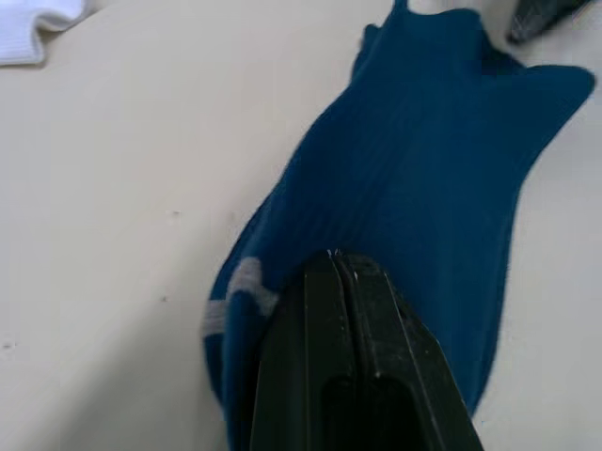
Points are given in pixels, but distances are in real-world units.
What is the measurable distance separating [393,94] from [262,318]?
0.341ft

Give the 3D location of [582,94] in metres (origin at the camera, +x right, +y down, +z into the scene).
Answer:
(0.118, -0.055, 0.157)

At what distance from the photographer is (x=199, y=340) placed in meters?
0.10

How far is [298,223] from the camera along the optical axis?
0.10m

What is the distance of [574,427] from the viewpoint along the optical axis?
9.6 centimetres

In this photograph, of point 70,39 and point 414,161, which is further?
point 70,39

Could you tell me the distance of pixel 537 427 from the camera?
95 mm

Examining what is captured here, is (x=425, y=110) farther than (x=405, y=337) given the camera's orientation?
Yes

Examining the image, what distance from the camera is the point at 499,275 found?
111 mm

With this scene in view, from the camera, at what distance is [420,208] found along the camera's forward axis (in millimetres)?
113

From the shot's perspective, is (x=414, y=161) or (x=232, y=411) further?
(x=414, y=161)

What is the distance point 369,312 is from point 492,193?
82 millimetres

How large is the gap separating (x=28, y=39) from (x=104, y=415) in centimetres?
17.1

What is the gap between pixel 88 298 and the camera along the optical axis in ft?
0.34

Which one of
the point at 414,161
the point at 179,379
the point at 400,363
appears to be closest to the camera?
the point at 400,363

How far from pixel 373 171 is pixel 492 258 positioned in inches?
1.73

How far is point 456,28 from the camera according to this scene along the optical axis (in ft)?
0.57

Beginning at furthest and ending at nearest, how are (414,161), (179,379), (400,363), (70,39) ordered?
(70,39), (414,161), (179,379), (400,363)

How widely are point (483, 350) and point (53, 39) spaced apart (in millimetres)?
224

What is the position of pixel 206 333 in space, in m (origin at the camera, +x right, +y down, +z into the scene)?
(-0.025, 0.028, 0.097)

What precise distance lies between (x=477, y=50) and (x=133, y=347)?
18.4 centimetres

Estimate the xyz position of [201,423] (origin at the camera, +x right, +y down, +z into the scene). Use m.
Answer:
(-0.024, 0.046, 0.086)

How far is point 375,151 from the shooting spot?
12.3 cm
